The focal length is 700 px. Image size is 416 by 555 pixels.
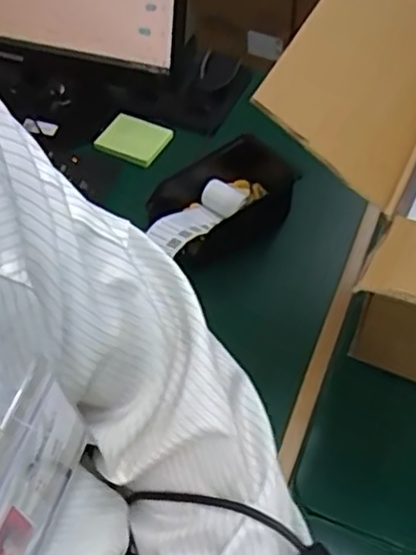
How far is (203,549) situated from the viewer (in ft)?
1.224

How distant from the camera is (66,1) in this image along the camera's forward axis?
839mm

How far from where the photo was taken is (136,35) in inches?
32.13

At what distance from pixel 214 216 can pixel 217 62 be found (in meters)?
0.255

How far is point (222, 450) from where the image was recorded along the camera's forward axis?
37.1cm

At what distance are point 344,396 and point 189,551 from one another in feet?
1.193

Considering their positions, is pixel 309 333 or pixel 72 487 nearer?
pixel 72 487

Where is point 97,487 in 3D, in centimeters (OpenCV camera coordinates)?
(-6.5, 12.2, 40.8)

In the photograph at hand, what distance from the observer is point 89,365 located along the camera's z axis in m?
0.346

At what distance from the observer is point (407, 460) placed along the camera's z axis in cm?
70.8

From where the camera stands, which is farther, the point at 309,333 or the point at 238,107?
the point at 238,107

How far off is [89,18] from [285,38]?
36.98 inches

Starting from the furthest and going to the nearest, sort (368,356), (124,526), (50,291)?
1. (368,356)
2. (124,526)
3. (50,291)

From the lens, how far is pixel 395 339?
637 millimetres

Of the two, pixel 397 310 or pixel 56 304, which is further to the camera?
pixel 397 310

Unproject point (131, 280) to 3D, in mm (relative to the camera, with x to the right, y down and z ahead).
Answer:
(-38, 1, 346)

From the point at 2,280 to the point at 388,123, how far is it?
687mm

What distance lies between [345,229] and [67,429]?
480 millimetres

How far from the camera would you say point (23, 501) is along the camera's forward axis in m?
0.304

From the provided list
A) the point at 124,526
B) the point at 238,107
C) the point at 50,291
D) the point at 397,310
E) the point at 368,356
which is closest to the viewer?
the point at 50,291

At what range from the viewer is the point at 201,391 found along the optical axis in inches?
14.53

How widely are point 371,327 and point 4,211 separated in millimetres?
446

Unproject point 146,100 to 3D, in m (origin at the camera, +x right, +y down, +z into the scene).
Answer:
(-0.085, -0.244, 0.956)
